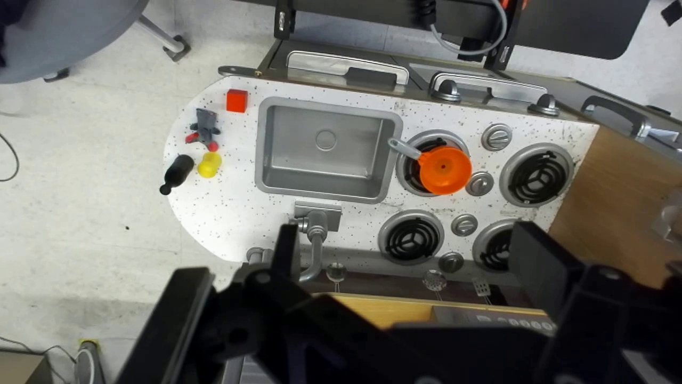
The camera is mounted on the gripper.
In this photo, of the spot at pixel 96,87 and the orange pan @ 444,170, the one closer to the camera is the orange pan @ 444,170.
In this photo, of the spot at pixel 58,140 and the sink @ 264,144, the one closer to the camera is the sink @ 264,144.
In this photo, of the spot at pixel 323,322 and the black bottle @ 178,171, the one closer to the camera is the spot at pixel 323,322.
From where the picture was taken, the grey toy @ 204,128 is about 68.4 cm away.
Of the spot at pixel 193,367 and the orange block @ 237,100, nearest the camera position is the spot at pixel 193,367.
